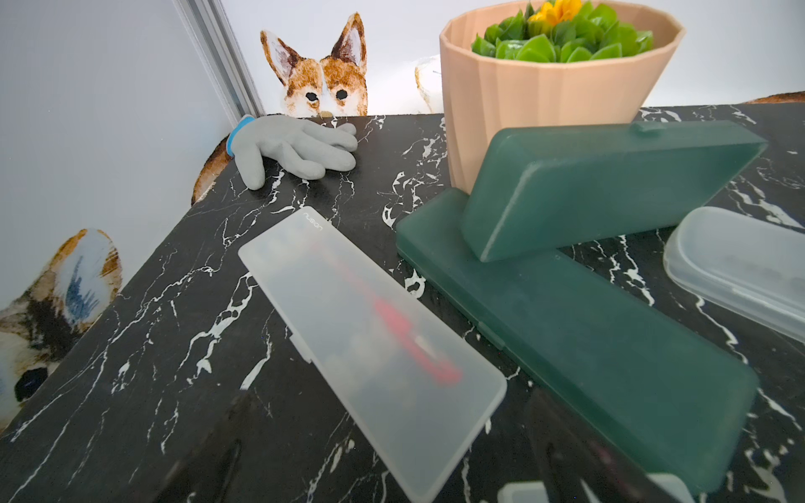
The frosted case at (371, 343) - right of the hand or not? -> No
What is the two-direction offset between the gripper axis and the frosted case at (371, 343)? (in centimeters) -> Move the gripper 1.3cm left and 3.3cm down.
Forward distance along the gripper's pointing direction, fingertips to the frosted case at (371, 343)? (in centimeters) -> Estimated 5.9cm.
